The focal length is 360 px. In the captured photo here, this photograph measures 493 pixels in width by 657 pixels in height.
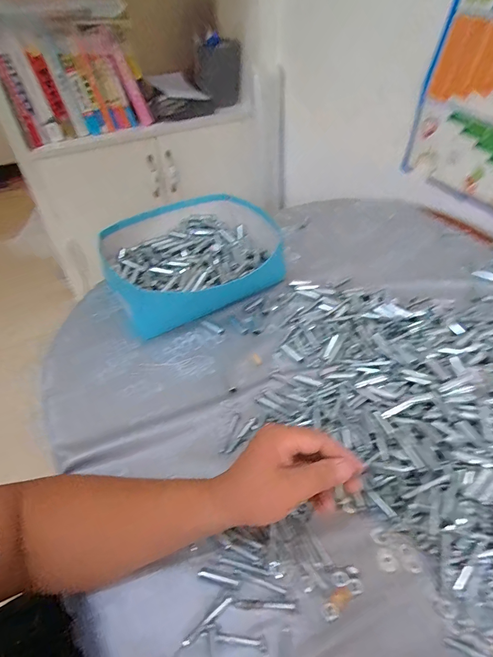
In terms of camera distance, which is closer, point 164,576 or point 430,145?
point 164,576

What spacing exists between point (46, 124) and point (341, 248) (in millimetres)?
903

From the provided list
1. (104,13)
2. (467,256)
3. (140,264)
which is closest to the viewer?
(140,264)

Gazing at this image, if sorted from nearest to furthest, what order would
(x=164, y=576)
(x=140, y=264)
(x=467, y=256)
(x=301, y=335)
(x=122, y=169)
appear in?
(x=164, y=576) → (x=301, y=335) → (x=140, y=264) → (x=467, y=256) → (x=122, y=169)

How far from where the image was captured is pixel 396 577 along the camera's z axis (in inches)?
13.98

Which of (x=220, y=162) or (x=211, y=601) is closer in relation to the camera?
(x=211, y=601)

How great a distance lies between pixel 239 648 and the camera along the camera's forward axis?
1.048ft

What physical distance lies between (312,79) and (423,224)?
0.698m

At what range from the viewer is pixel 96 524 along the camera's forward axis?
34.4 centimetres

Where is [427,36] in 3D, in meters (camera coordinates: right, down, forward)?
(0.496, -0.801, 0.999)

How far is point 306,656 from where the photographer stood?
12.38 inches

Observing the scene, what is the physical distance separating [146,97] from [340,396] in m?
1.146

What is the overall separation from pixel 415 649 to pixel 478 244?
0.693 metres

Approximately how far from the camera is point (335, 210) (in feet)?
2.758

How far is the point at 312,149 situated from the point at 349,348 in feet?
3.174

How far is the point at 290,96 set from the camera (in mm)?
1198

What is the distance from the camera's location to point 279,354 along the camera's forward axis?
0.552 meters

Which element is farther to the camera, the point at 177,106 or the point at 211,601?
the point at 177,106

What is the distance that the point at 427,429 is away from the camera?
434 mm

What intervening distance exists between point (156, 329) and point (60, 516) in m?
0.306

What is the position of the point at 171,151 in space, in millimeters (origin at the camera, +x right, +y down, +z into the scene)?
(-244, -576, 1184)

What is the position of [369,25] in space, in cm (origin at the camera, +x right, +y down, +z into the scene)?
(34.4, -85.0, 102.2)

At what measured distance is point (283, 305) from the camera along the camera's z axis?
0.621 meters
